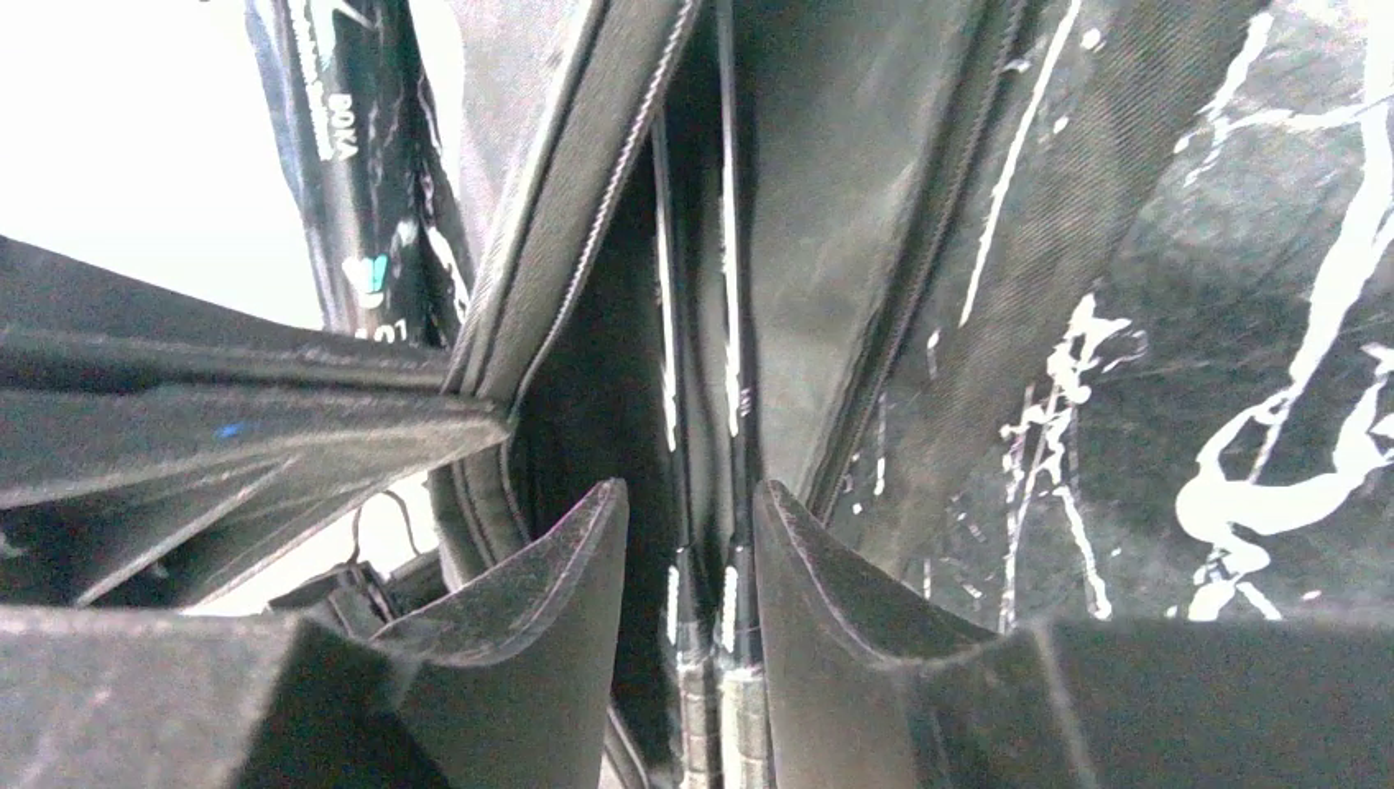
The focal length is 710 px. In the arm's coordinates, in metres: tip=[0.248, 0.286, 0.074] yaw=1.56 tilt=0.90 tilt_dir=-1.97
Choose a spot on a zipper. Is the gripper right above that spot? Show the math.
Zipper: pixel (844, 447)
Where the gripper would land: (867, 399)
Error right in the picture: about -0.006 m
Error up in the picture: about -0.019 m
Picture right, in the arm's axes = (cos(yaw), sin(yaw)) = (cos(1.56), sin(1.56)) = (0.011, 1.000)
Picture up, in the arm's axes = (-sin(yaw), cos(yaw)) = (-1.000, 0.011)
Move = error right * picture right + error up * picture up = -0.006 * (0.011, 1.000) + (-0.019) * (-1.000, 0.011) = (0.019, -0.006) m
Target = tip + move = (0.248, 0.286) + (0.019, -0.006) = (0.267, 0.280) m
Distance to move = sqrt(0.019^2 + (-0.006)^2) = 0.01992 m
Lined up (within 0.02 m)? 0.01992 < 0.02, so yes
